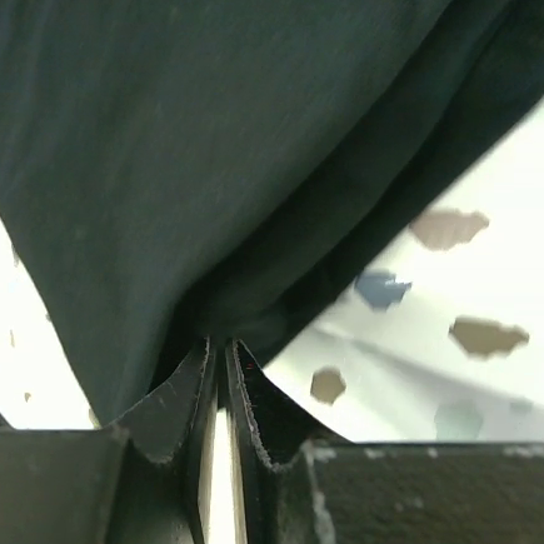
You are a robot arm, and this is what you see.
Measured along the approach axis, the fingertips are short of the black cloth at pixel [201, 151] by 45 millimetres.
The off-center distance of the black cloth from the gripper centerline is 5 millimetres to the left.
